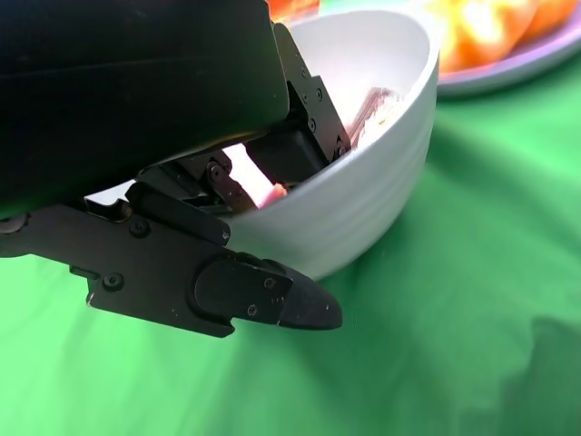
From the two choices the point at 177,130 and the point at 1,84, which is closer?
the point at 1,84

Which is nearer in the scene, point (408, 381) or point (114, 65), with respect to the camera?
point (114, 65)

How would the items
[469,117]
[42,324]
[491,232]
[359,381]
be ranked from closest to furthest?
[359,381], [491,232], [469,117], [42,324]

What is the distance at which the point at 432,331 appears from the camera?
16.3 centimetres

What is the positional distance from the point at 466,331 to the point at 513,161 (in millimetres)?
107

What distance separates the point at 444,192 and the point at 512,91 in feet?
0.34

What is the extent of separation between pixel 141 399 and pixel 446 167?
228mm

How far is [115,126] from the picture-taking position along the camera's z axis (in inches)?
2.85

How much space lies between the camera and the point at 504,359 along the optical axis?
14.5 centimetres

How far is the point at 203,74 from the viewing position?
0.09 m

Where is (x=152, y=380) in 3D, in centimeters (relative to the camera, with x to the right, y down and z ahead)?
(-8.5, 9.4, 20.6)

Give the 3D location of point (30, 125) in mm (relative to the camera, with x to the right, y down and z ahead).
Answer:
(-48, -17, 63)

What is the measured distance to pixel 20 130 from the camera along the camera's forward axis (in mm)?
63

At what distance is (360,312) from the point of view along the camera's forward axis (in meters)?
0.18

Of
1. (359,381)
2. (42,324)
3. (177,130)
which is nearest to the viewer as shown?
(177,130)

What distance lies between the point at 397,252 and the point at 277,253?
81 mm

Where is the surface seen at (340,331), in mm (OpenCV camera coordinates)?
(22, 57, 181)

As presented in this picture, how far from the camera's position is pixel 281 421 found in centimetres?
16.2

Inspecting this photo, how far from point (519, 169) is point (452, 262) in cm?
7.0

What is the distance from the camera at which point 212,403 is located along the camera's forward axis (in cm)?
18.1

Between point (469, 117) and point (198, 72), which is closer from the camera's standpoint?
point (198, 72)

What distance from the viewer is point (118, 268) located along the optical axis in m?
0.09

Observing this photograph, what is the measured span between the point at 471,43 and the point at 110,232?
0.25 m
